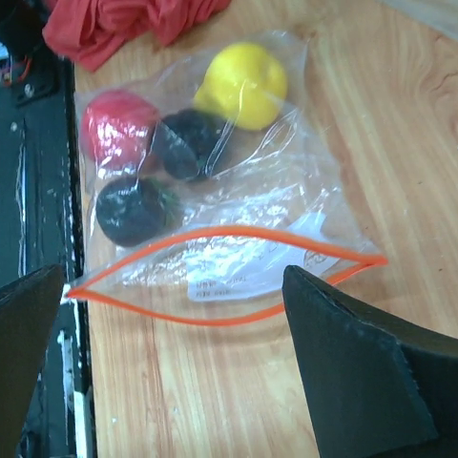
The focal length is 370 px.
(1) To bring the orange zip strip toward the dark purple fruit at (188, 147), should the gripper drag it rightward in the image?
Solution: no
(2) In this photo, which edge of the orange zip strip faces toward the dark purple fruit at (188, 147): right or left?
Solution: left
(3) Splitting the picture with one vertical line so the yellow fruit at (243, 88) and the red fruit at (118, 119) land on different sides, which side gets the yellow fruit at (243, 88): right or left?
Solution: right
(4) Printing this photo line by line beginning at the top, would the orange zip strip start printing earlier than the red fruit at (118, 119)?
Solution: no
